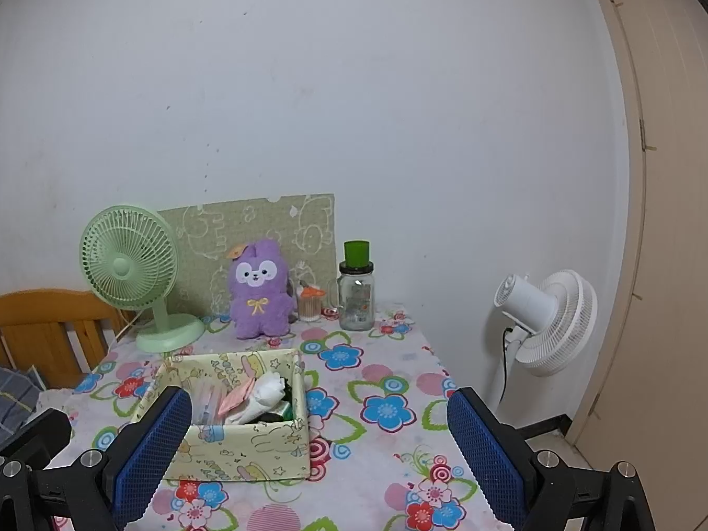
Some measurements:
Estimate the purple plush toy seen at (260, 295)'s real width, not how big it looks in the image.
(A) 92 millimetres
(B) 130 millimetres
B
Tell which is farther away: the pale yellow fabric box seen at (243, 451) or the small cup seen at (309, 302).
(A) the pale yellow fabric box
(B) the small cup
B
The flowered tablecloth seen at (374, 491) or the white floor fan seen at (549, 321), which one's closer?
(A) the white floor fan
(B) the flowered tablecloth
B
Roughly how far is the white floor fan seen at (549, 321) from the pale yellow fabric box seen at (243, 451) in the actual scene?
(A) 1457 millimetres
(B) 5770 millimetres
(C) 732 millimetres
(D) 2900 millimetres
C
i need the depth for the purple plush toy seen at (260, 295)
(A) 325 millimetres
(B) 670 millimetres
B
